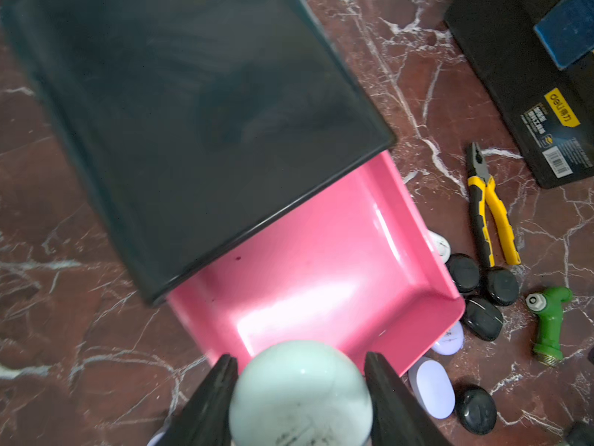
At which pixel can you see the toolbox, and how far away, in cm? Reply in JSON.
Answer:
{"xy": [503, 70], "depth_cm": 37.8}

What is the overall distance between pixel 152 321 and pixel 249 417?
0.27 meters

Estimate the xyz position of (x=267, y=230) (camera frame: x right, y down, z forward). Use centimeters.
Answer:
(-2.2, 0.5, 19.0)

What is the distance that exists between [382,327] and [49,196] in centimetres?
39.5

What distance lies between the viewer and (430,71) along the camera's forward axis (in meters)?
0.41

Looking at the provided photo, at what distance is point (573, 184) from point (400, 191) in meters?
0.44

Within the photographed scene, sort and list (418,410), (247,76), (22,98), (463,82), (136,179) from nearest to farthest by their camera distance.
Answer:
(418,410) < (136,179) < (247,76) < (22,98) < (463,82)

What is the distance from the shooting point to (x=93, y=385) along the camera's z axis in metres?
0.27

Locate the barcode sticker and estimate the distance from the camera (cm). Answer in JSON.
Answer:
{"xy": [558, 161], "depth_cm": 35.6}

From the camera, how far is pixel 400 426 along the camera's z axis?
65mm

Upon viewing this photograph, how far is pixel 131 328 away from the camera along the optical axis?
0.933ft

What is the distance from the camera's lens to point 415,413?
0.211ft

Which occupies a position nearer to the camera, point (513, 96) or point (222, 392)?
point (222, 392)

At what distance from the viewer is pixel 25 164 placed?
30.4 centimetres

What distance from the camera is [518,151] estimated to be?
1.322 ft

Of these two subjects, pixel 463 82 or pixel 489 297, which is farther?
pixel 463 82

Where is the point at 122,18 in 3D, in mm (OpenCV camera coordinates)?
(-106, -117, 153)

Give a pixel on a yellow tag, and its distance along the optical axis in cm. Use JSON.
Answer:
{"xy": [561, 112], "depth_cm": 33.3}

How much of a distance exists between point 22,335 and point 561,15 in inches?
27.51

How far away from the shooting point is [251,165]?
14.6 cm
